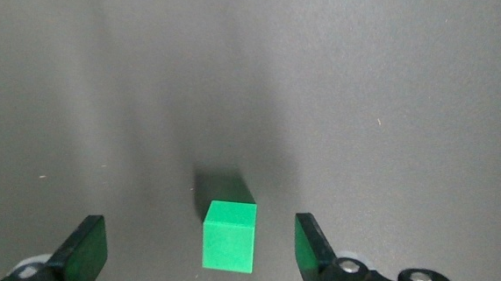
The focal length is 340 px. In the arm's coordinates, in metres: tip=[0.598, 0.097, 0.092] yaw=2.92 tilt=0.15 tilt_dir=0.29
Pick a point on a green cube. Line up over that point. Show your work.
Green cube: at (229, 228)
Spot straight below the gripper: (225, 172)
Error right in the image ≈ 0.005 m
Error up in the image ≈ -0.028 m
Image right, in the arm's axes = (cos(yaw), sin(yaw)) = (cos(2.92), sin(2.92)) = (-0.976, 0.220)
Image up, in the arm's axes = (-sin(yaw), cos(yaw)) = (-0.220, -0.976)
Move = error right × image right + error up × image up = 0.005 × (-0.976, 0.220) + (-0.028) × (-0.220, -0.976) = (0.001, 0.028) m
New position = tip + move = (0.598, 0.097) + (0.001, 0.028) = (0.599, 0.125) m
Distance to move = √(0.001² + 0.028²) = 0.028 m
Lined up to begin with (within 0.02 m)? 0.028 ≥ 0.02, so no
